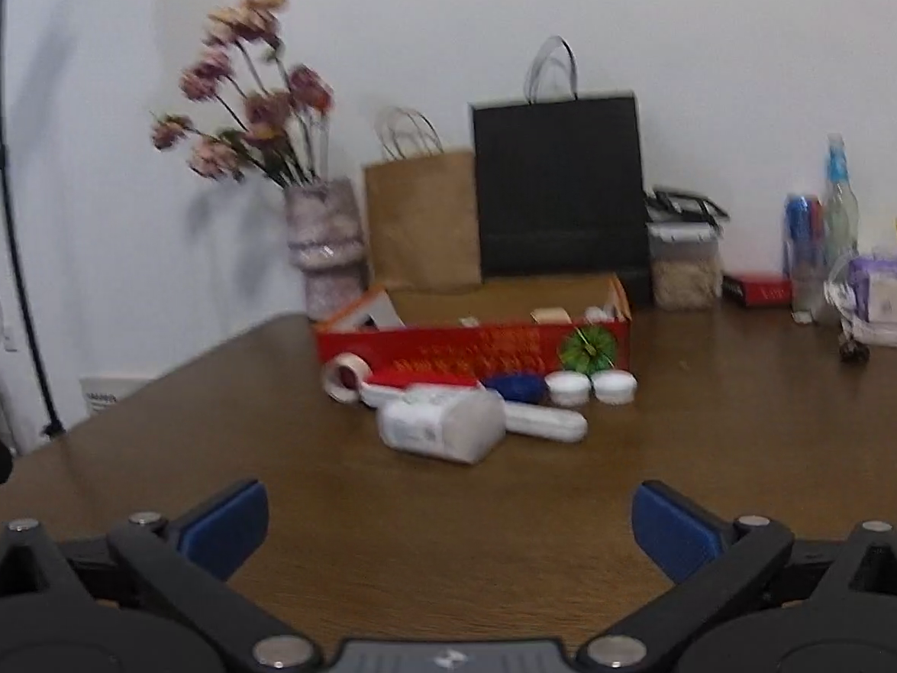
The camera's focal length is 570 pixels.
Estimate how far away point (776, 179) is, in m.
0.802
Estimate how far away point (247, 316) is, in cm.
115.1
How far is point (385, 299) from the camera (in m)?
0.800
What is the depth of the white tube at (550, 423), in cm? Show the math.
Physical size ≈ 6.9 cm
Edges: (505, 417), (587, 429)
Size in pixels = √((587 - 505)² + (429 - 417)²) = 83 px
Distance = focal length · physical size / size in pixels = 570 · 6.9 / 83 = 47.4 cm
